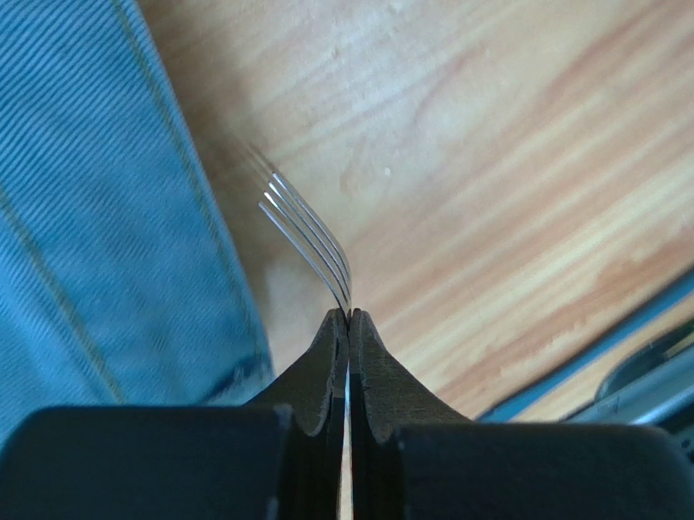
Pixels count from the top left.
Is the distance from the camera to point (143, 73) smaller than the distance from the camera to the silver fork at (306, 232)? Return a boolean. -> True
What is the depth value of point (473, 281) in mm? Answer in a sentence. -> Point (473, 281) has a depth from the camera of 178 millimetres.
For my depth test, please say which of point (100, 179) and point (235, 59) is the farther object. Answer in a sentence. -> In terms of distance to the camera, between point (100, 179) and point (235, 59) the larger belongs to point (235, 59).
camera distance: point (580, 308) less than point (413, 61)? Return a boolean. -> False
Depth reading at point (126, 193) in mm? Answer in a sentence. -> Point (126, 193) is at a depth of 102 millimetres.
